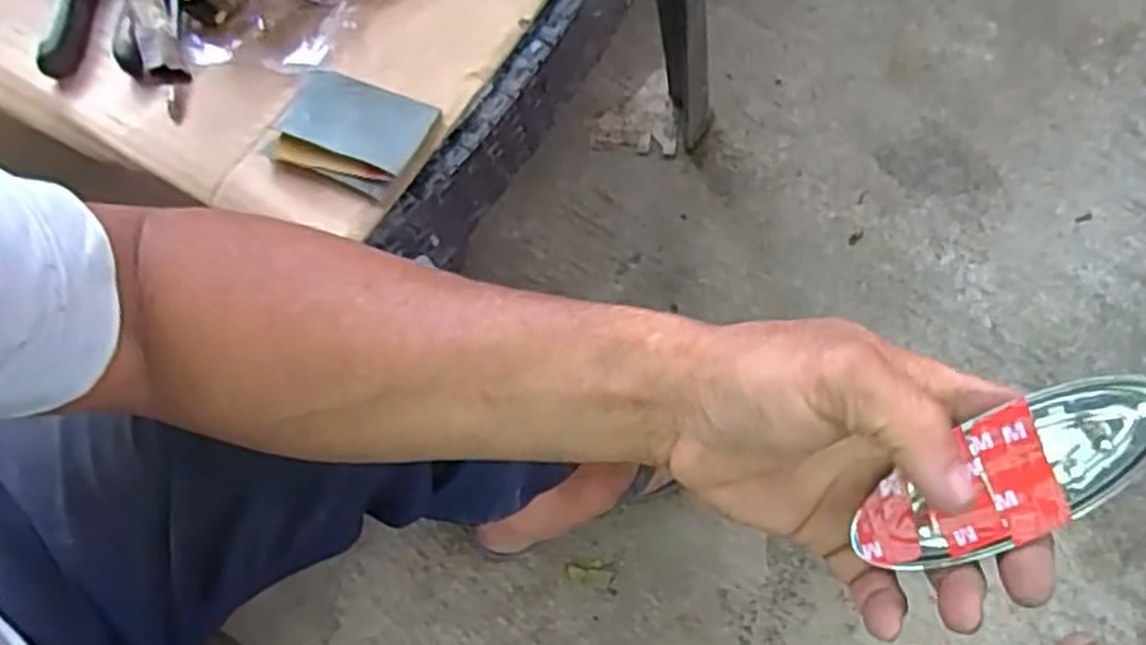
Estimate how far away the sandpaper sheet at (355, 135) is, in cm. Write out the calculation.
Edge pixels: (285, 108), (421, 157)
True span ≈ 7.4 cm
Apparent span = √((421 - 285)² + (157 - 108)²) = 145 px
Focal length ≈ 820 px
Distance from the camera = focal length · true span / apparent span = 820 · 7.4 / 145 = 41.8 cm
